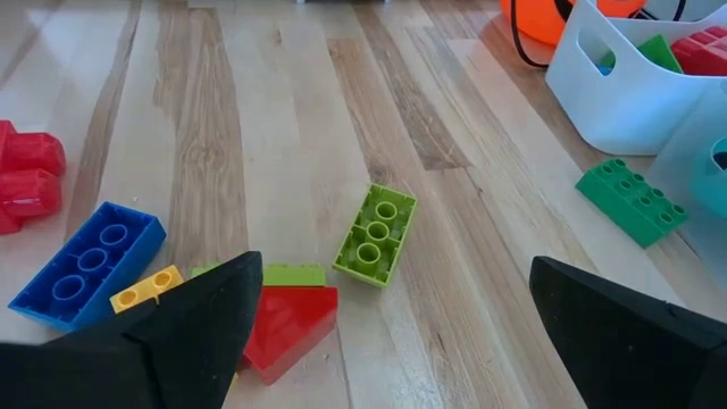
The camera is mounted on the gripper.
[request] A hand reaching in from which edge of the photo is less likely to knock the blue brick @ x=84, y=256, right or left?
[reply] Right.
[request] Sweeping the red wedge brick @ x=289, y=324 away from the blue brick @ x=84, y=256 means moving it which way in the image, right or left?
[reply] Right.
